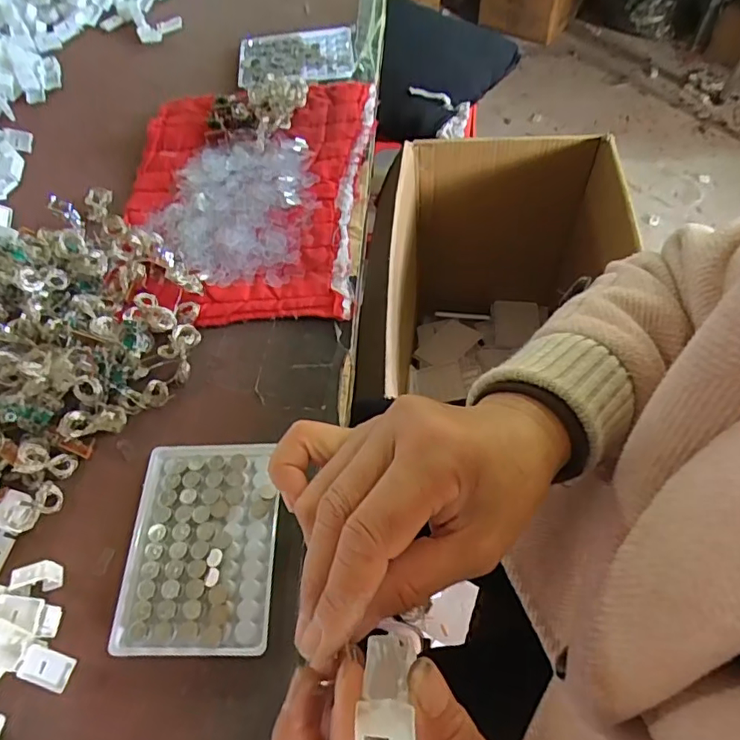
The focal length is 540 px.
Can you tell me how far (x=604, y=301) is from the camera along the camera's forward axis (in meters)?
0.32

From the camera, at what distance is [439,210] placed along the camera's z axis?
964mm

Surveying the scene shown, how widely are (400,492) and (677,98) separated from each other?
6.372 feet

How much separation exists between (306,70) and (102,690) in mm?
602

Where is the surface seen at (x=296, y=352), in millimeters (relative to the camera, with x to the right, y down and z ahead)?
(-57, -14, 420)

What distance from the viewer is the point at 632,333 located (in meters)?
0.29

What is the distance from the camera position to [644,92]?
5.462 ft

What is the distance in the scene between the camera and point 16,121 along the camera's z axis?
0.61 m

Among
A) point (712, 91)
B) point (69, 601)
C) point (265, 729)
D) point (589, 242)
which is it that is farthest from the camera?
point (712, 91)

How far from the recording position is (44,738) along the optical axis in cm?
30.3

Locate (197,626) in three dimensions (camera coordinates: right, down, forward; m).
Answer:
(-0.102, 0.152, 0.320)

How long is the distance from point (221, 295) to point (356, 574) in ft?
1.04

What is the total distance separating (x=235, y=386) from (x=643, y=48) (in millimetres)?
1993

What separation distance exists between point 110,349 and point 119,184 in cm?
21.7

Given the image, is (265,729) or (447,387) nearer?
(265,729)

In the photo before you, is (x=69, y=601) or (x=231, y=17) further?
(x=231, y=17)

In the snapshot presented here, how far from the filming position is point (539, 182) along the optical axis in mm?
902

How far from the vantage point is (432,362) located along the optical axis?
1.12 metres

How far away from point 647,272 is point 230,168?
14.94 inches

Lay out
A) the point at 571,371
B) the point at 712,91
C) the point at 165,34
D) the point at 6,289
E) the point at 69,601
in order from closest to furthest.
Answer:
the point at 571,371 < the point at 69,601 < the point at 6,289 < the point at 165,34 < the point at 712,91

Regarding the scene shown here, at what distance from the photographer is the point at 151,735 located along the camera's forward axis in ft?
0.99

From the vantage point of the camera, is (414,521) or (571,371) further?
(571,371)

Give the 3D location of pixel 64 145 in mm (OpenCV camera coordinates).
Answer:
(-329, -242, 583)
